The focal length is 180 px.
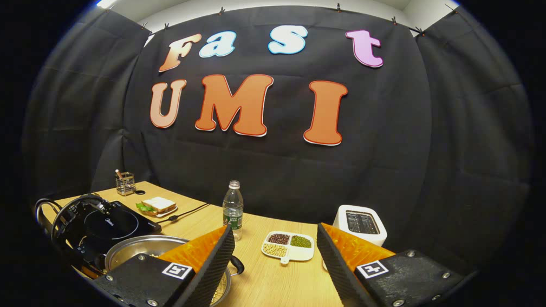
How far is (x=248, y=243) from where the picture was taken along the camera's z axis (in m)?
0.457

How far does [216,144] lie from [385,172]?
75.0cm

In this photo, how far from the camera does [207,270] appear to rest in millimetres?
73

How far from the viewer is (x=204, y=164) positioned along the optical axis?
2.536 feet

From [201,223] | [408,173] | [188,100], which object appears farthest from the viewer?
[188,100]

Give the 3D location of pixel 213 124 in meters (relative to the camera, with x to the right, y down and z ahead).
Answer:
(-0.265, -0.146, 0.732)

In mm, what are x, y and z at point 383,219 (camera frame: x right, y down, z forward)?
(510, 347, 638)

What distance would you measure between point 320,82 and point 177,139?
0.734 meters

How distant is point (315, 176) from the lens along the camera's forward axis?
27.13 inches

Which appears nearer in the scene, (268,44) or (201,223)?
(201,223)

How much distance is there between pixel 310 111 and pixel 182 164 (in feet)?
2.184

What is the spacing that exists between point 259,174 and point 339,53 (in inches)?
28.22

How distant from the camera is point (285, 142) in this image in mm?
695

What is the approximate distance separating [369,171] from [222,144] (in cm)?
64.3

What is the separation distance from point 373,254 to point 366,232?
28.4 cm

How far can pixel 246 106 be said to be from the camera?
696mm

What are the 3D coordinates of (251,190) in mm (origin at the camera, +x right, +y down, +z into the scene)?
(-96, 183, 745)

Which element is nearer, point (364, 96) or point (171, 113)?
point (364, 96)

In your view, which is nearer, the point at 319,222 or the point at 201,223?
the point at 201,223

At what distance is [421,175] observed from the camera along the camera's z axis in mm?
585

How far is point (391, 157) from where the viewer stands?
61.8 centimetres

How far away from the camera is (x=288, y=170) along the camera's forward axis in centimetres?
70.6

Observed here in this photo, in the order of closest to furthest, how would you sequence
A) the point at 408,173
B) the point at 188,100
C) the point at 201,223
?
the point at 201,223 < the point at 408,173 < the point at 188,100
